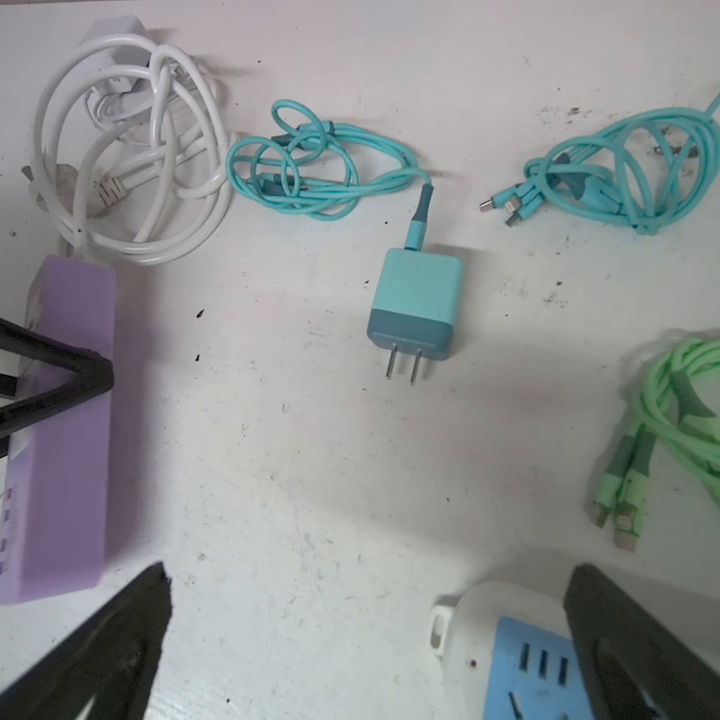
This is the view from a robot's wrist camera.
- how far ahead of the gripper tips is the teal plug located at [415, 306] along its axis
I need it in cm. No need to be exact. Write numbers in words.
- twelve centimetres
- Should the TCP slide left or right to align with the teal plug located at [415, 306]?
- right
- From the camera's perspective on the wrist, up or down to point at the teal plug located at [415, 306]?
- up
